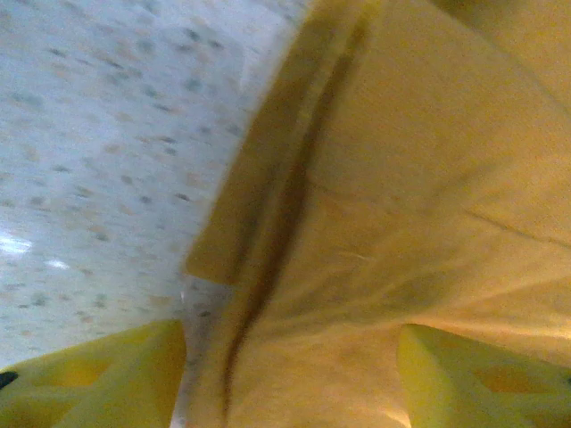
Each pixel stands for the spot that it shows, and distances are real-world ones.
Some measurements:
### I'd like to know the distance between the point at x=153, y=251 and the point at x=7, y=236.
Around 3 cm

### What's the z-distance of the point at x=103, y=127 from the camera?
Around 8 cm

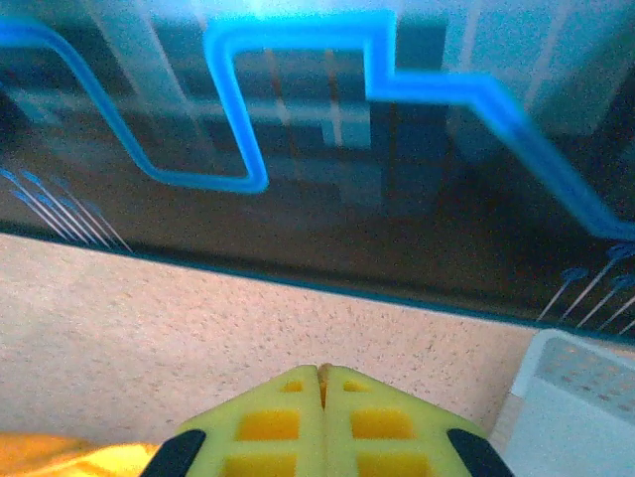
### I'd like to know the distance between the point at x=223, y=103 and the point at x=35, y=131.
Around 21 cm

### What's the z-distance of the point at x=77, y=330 from the camera?
Around 45 cm

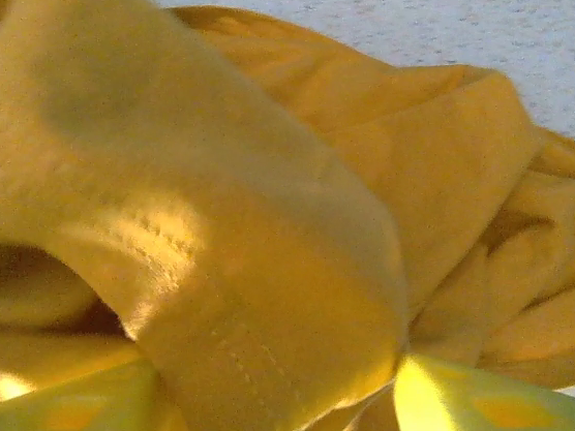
### I'd like to know the distance between the point at x=5, y=393 and the point at x=409, y=155.
Around 21 cm

### What's the z-distance of the point at x=156, y=279 from the camera?
Around 8 cm

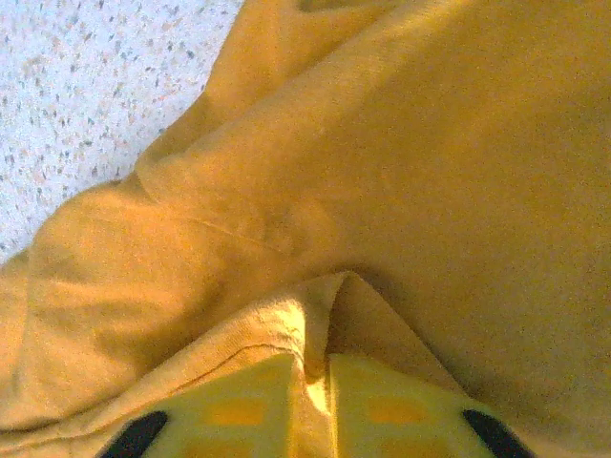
### I'd like to know the distance between the point at x=562, y=312 and the point at x=476, y=336.
Around 2 cm

### What's the z-distance of the point at x=562, y=312 from the camera?
Around 10 cm

